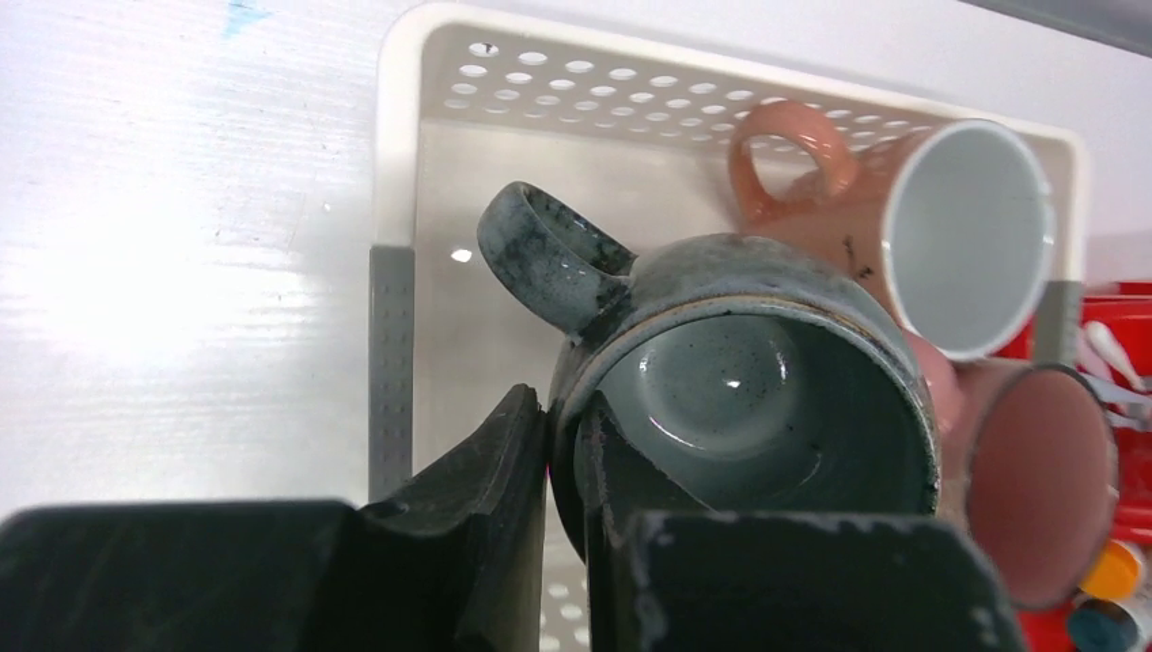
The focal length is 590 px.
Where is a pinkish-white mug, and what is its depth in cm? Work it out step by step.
Location: (921, 211)
Opposite edges: (758, 107), (1042, 283)
Size in the image = sqrt((1042 - 758)^2 + (283 - 107)^2) = 334 px
Physical size: about 12.0 cm
Depth = focal length * physical size / size in the image = 590 * 12.0 / 334 = 21.2 cm
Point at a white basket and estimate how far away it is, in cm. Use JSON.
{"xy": [586, 112], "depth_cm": 21.9}
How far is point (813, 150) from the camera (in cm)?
19.5
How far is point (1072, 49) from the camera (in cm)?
36.5
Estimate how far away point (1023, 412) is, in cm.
19.6
